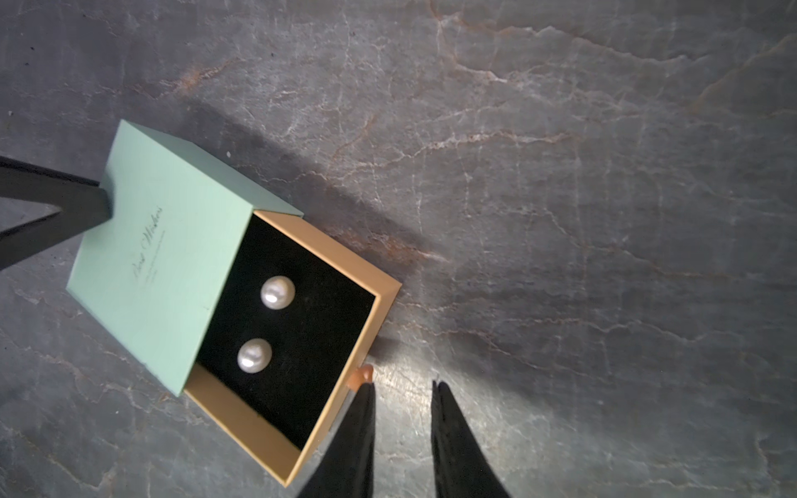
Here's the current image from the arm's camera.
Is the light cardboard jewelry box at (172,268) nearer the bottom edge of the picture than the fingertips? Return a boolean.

False.

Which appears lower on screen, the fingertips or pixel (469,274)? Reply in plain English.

In the image, the fingertips appear lower than pixel (469,274).

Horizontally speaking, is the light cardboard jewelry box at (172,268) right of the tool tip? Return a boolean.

false

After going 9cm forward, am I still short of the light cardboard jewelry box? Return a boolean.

false

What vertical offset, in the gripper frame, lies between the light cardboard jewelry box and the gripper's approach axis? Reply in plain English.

I'd say 2.2cm up.

